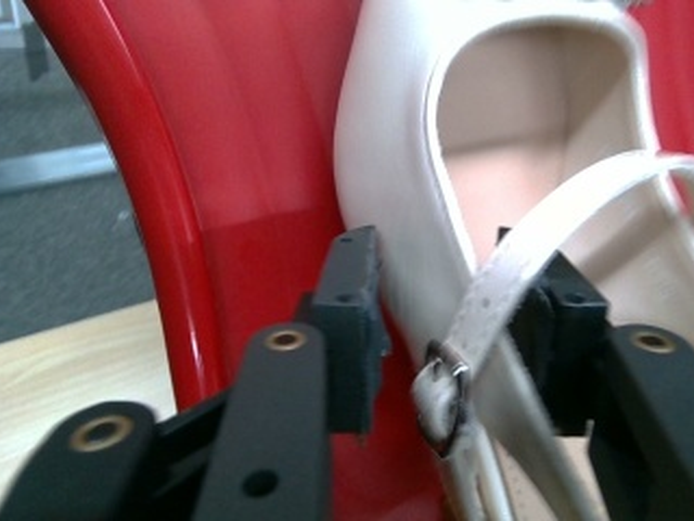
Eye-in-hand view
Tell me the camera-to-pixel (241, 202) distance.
12.7 centimeters

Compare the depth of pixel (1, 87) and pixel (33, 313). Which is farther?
Pixel (1, 87)

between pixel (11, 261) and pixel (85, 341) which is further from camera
Pixel (11, 261)

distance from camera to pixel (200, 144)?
12.1 centimeters

